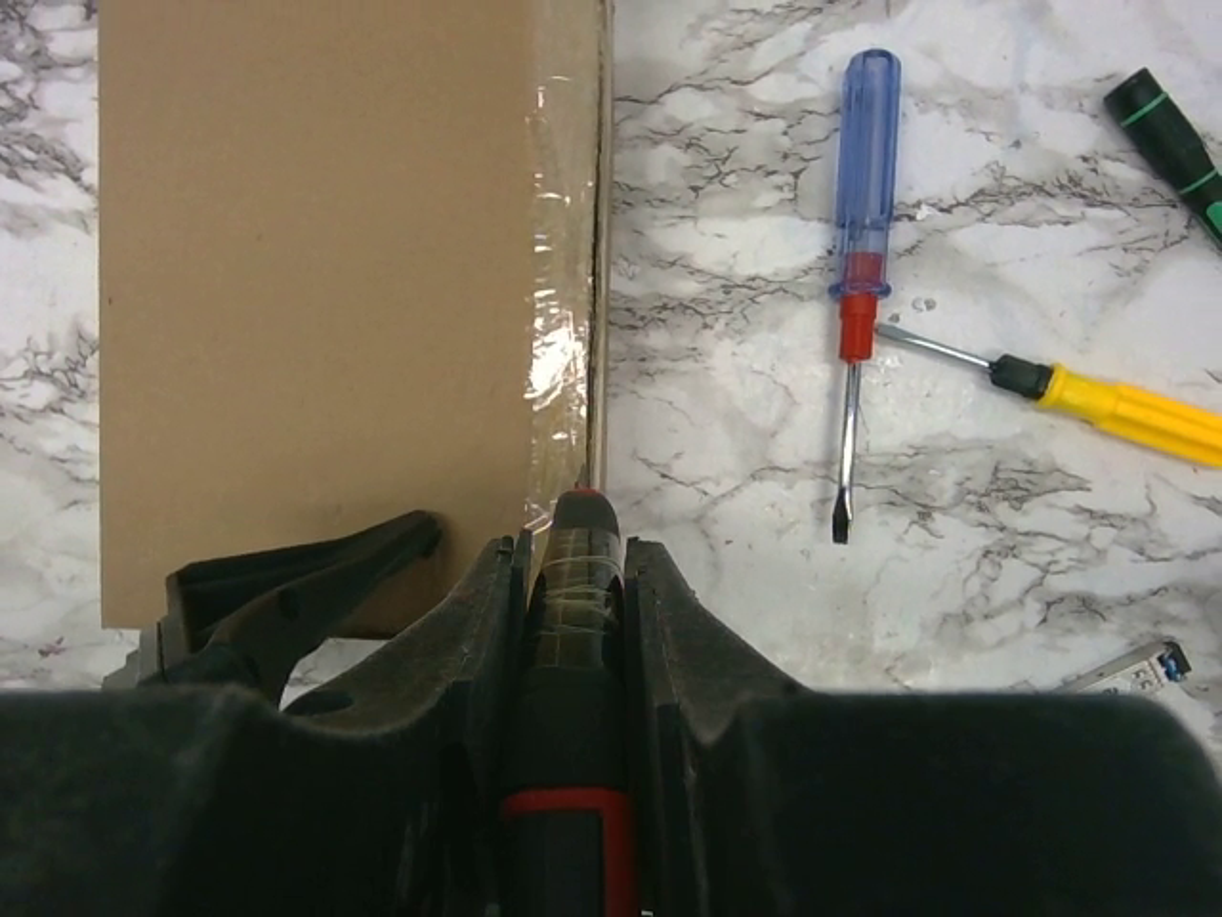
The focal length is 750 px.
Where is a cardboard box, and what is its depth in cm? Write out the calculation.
Pixel: (319, 266)
Opposite edges: (102, 317), (533, 317)
Apparent size = 533 - 102 = 431 px
Physical size ≈ 16.0 cm
Distance from the camera = focal length * physical size / apparent size = 750 * 16.0 / 431 = 27.8 cm
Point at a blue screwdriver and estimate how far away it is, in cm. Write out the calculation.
Pixel: (871, 77)
Opposite edges: (850, 526), (872, 49)
Apparent size = sqrt((872 - 850)^2 + (526 - 49)^2) = 478 px
Physical size ≈ 18.9 cm
Distance from the camera = focal length * physical size / apparent size = 750 * 18.9 / 478 = 29.7 cm
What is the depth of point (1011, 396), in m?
0.304
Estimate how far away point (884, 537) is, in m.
0.310
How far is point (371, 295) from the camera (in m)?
0.262
